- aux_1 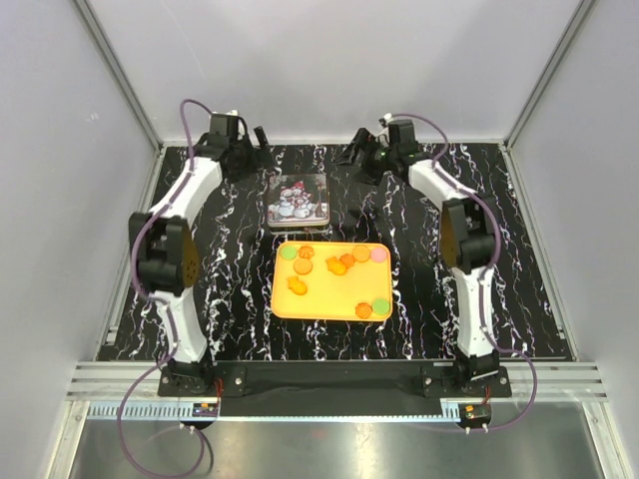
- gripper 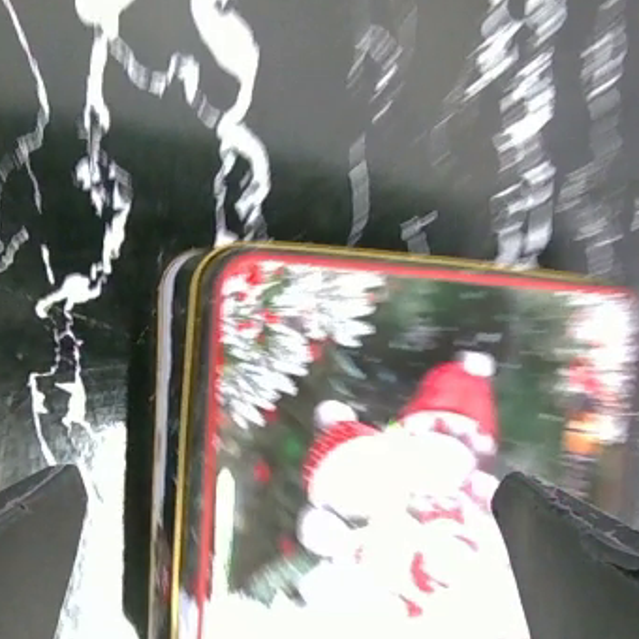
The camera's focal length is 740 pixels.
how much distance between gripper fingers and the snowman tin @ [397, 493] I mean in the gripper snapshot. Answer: The distance separating the snowman tin @ [397, 493] from the fingertips is 0.103 m.
